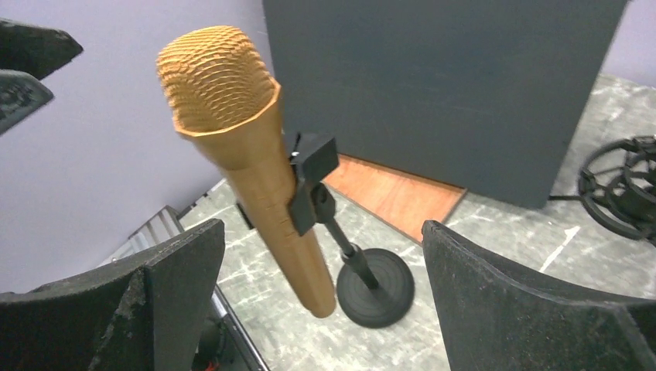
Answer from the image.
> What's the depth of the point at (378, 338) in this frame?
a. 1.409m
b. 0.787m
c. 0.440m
c
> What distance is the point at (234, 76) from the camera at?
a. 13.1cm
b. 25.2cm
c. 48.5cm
a
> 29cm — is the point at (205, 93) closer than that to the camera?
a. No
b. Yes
b
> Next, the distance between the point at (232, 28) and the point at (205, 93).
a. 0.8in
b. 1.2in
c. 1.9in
b
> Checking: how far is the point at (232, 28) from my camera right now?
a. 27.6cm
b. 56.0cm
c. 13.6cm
c
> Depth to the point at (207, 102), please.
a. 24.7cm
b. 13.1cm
b
